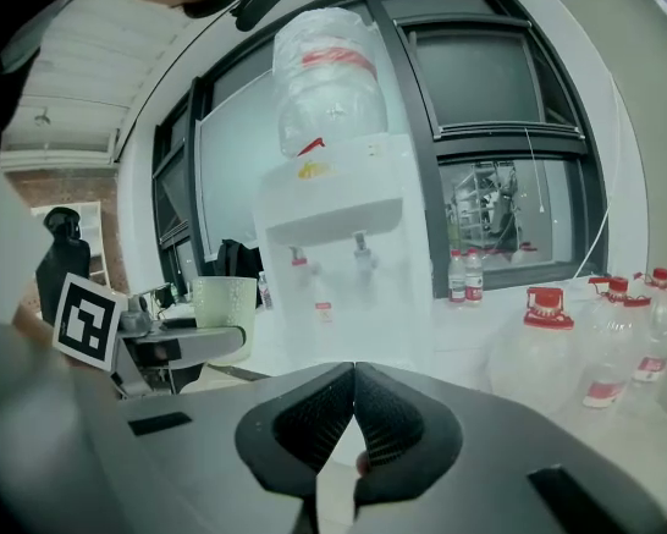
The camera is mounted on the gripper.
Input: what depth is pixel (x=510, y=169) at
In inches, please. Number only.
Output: 23.5
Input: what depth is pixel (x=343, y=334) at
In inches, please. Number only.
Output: 13.6
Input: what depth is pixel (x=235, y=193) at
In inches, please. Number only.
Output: 46.7
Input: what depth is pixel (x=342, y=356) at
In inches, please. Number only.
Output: 13.9
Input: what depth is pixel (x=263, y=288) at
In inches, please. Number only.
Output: 39.9
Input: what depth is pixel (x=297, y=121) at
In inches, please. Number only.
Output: 11.8
